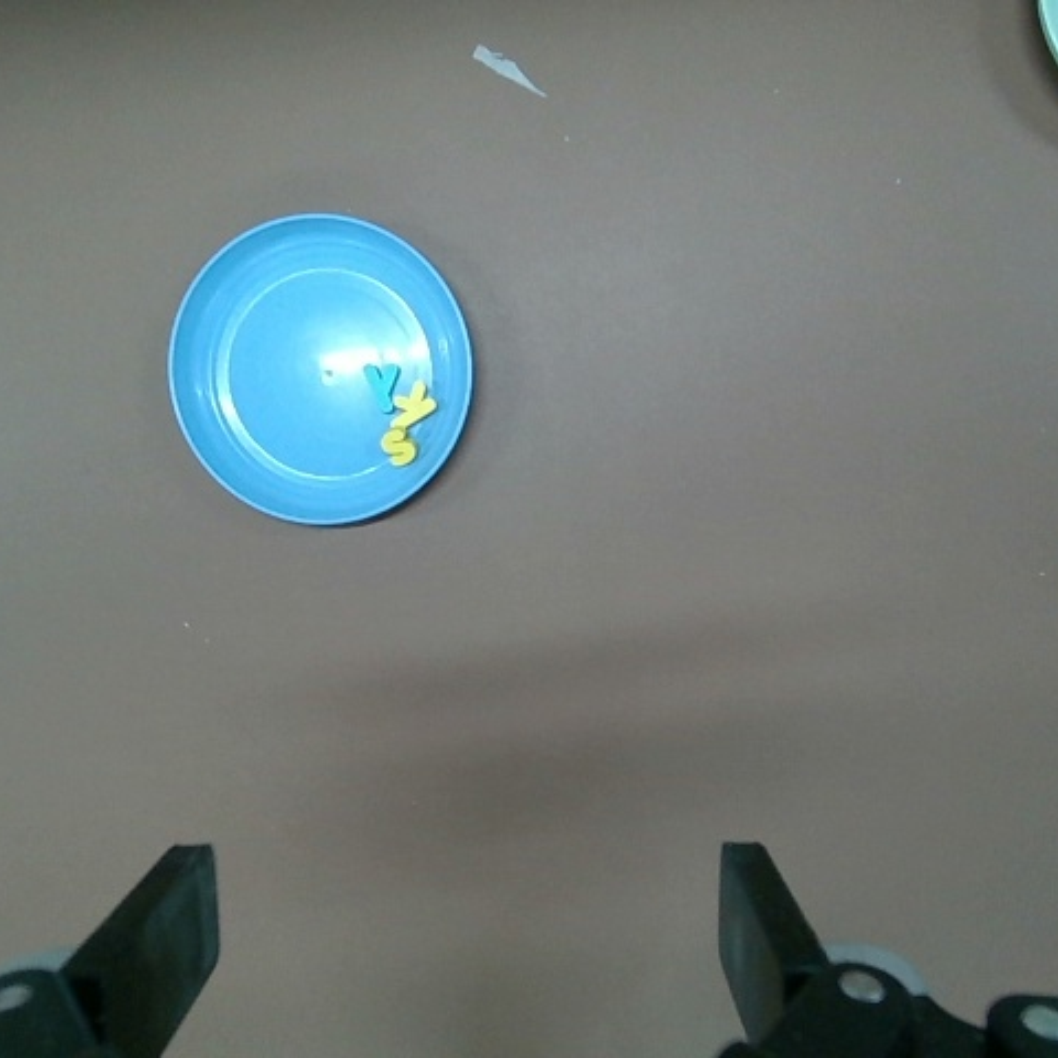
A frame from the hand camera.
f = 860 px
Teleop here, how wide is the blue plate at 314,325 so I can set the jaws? The physical width of the blue plate at 314,325 comes out to 19.6 cm.
